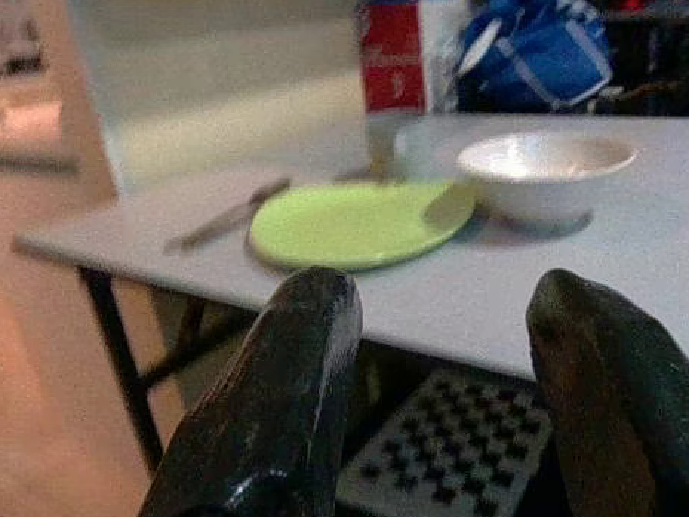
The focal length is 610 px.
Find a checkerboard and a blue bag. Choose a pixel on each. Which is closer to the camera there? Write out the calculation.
Checkerboard: pixel (457, 462), depth ≈ 85.1 cm
Blue bag: pixel (535, 43), depth ≈ 106.9 cm
Comparison: 85.1 < 106.9
Closer to the camera: checkerboard
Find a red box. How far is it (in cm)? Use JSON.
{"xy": [391, 57], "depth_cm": 113.1}
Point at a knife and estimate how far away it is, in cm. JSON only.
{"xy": [227, 215], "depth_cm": 64.8}
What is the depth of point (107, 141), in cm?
79.0
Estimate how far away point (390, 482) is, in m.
0.842
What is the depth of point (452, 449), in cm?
87.5
